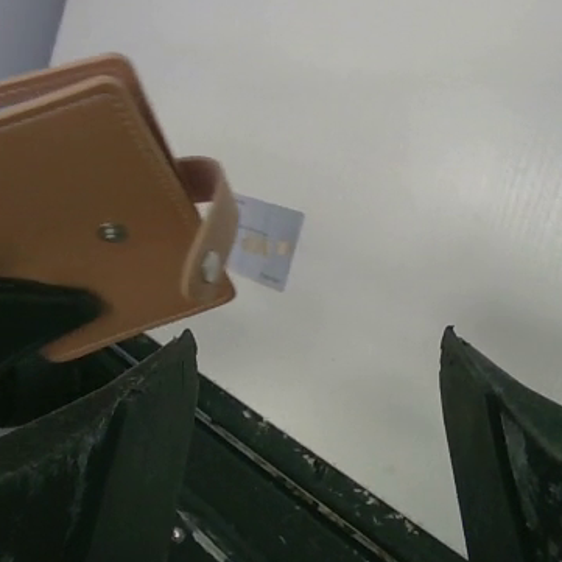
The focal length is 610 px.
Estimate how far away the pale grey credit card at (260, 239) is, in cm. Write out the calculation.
True size ~ 5.3 cm
Edge pixels: (250, 279), (270, 204)
Apparent size = sqrt((270 - 250)**2 + (279 - 204)**2) = 78 px
Depth = focal length * true size / apparent size = 610 * 5.3 / 78 = 41.4 cm
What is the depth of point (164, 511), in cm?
12.0
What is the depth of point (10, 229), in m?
0.18
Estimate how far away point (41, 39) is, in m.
0.70
